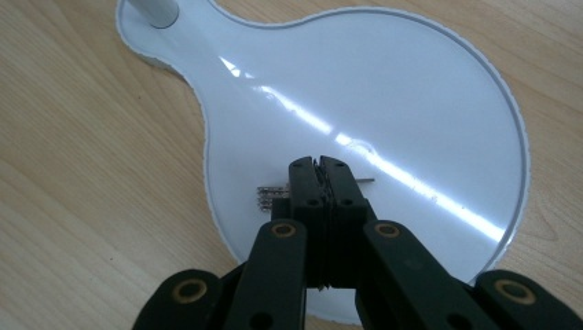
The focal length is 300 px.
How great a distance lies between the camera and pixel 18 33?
201 mm

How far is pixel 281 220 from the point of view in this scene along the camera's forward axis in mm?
78

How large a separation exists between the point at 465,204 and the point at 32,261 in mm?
259

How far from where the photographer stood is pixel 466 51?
0.157m

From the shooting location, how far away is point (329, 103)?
0.165m

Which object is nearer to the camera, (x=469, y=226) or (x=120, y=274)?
(x=469, y=226)

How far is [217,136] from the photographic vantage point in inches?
6.56

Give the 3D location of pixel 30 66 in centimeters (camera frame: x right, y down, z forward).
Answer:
(-17.4, -6.5, 19.8)

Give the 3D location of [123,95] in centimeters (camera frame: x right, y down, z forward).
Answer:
(-10.7, -4.4, 18.9)

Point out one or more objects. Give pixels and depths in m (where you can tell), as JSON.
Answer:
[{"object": "glossy white plate", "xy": [385, 90], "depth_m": 0.162}, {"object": "thin metal pin", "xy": [275, 194]}]

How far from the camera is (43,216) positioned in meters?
0.189

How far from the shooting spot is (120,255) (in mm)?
182

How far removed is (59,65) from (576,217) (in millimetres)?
320

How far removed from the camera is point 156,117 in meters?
0.186

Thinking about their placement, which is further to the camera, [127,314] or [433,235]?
[127,314]

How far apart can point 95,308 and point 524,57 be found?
0.291 metres

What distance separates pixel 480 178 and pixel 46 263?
0.260 metres

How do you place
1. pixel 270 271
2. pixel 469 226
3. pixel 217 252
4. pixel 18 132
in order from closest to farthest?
1. pixel 270 271
2. pixel 469 226
3. pixel 217 252
4. pixel 18 132
